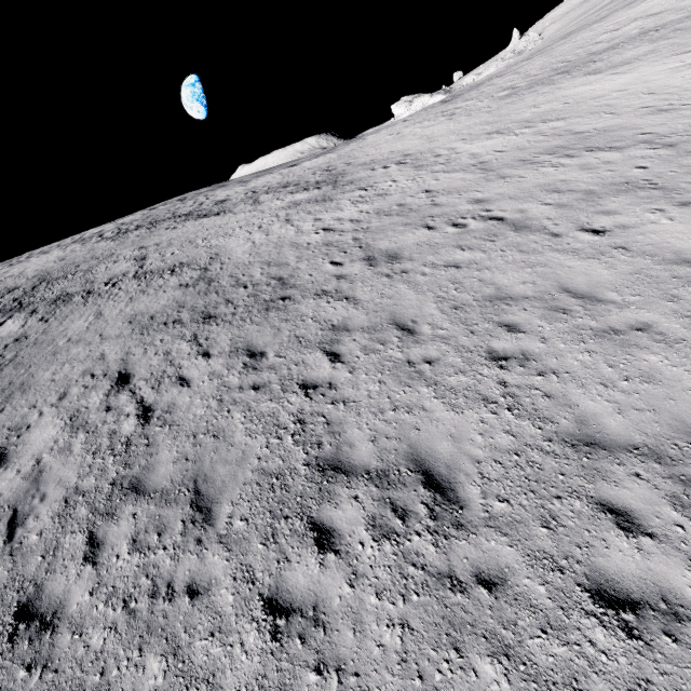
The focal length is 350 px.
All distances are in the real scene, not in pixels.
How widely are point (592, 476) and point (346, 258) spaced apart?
32.7 feet

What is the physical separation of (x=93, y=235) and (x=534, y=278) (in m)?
53.9

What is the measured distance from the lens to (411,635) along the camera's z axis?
4.20 meters

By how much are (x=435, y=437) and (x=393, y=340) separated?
2951 millimetres

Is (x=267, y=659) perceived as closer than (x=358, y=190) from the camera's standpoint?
Yes

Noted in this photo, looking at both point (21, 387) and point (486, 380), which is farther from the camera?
point (21, 387)

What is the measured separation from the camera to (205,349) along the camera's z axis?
1033cm

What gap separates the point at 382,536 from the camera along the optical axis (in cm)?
513

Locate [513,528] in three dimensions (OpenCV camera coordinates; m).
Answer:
(2.34, 2.55, 4.82)

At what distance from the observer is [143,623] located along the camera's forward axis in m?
4.91

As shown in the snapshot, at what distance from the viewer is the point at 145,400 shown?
9031mm

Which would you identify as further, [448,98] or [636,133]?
[448,98]

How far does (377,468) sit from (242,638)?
2.95 m

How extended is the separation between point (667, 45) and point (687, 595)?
27914 millimetres

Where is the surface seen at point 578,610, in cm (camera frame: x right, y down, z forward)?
(272, 310, 404)

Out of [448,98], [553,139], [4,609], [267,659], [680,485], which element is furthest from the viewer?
[448,98]

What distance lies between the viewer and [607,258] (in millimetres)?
8766

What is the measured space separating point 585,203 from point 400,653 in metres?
12.8

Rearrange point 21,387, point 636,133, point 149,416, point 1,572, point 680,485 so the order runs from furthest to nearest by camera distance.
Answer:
1. point 636,133
2. point 21,387
3. point 149,416
4. point 1,572
5. point 680,485

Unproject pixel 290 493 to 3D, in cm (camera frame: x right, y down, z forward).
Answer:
(-95, 258, 600)

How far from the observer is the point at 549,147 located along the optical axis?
15281 mm

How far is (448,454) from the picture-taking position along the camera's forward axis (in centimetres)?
588

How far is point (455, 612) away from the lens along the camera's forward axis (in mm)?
4266
